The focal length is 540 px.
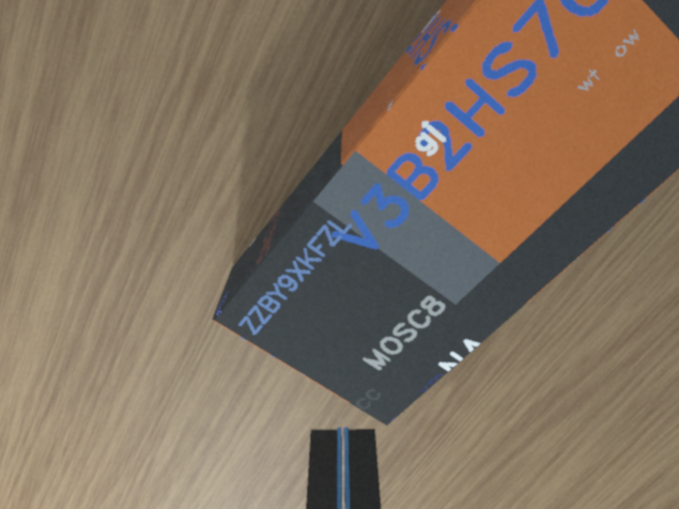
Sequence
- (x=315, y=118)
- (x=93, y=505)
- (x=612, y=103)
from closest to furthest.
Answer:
1. (x=612, y=103)
2. (x=315, y=118)
3. (x=93, y=505)

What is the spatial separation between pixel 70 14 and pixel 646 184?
0.647ft

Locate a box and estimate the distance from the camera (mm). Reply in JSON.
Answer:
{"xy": [485, 168], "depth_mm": 165}

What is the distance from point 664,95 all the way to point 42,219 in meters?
0.23

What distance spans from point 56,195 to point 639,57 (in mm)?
209

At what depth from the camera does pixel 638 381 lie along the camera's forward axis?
0.836 ft

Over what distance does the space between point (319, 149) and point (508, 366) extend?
0.14m

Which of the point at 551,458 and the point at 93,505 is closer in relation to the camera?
the point at 551,458

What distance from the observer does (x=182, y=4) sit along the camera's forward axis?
181mm

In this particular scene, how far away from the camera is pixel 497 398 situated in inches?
10.28

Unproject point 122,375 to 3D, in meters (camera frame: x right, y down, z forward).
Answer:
(-0.103, 0.058, 0.258)

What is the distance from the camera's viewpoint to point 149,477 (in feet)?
0.95

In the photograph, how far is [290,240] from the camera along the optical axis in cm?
17.7

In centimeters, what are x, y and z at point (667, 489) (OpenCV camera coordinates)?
(17.6, 12.6, 29.0)

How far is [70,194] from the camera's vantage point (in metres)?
0.21

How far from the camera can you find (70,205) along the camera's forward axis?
0.22m

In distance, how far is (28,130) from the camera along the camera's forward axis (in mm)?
202

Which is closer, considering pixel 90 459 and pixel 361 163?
pixel 361 163
